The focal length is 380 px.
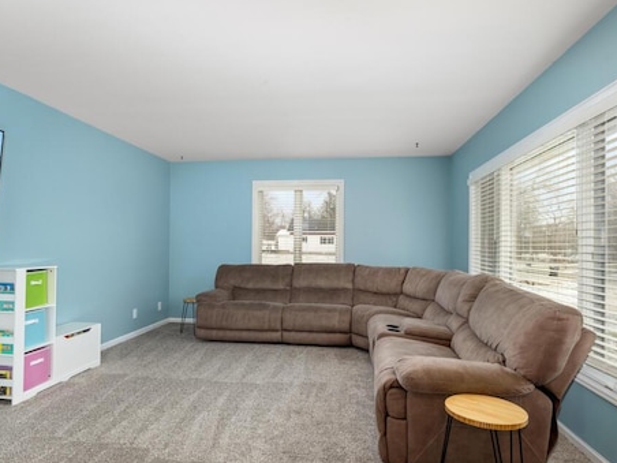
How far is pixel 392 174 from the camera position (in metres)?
5.73

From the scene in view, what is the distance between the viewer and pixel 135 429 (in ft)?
7.85

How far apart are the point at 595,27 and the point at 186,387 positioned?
372cm

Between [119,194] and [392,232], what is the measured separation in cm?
372

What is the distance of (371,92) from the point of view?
3.29 m

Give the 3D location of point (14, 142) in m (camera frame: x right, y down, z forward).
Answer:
(-2.45, -0.74, 3.12)

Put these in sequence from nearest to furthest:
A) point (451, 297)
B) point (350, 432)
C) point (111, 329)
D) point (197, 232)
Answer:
point (350, 432)
point (451, 297)
point (111, 329)
point (197, 232)

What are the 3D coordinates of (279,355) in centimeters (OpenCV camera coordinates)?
(-33, 136, 414)

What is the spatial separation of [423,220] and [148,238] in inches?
154

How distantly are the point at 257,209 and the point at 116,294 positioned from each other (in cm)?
229

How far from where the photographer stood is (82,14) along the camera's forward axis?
7.00ft

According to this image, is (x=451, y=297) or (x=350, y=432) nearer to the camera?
(x=350, y=432)

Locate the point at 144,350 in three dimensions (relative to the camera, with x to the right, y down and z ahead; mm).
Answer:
(-1853, 1336, 4200)

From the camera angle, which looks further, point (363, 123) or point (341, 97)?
point (363, 123)

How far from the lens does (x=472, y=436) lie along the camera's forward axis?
1966 mm

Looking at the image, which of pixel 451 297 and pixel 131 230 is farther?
pixel 131 230

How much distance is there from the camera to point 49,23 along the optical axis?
87.4 inches

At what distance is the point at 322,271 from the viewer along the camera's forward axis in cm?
524

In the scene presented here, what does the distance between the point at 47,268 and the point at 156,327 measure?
243 centimetres

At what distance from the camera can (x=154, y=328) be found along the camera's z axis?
525 cm

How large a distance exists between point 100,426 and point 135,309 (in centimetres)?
264

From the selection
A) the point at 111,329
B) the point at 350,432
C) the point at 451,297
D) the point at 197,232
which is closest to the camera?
the point at 350,432

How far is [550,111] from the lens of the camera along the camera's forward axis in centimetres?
283
